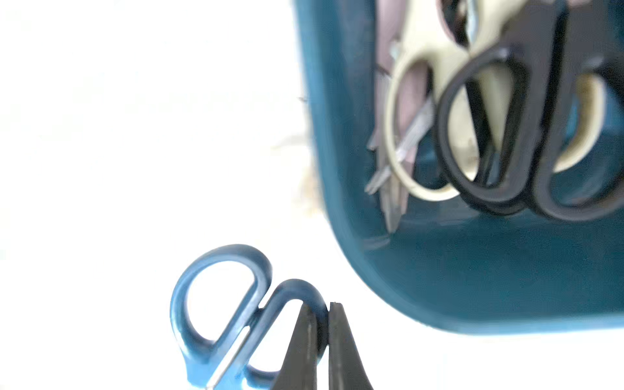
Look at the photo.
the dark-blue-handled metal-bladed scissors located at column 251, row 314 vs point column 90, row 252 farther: Point column 90, row 252.
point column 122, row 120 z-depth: 13.8 cm.
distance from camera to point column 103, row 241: 14.9 cm.
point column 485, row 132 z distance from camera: 10.5 cm.
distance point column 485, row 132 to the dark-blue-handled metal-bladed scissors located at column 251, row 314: 13.2 cm.
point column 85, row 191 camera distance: 14.6 cm.
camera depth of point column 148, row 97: 13.5 cm.
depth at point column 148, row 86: 13.4 cm.
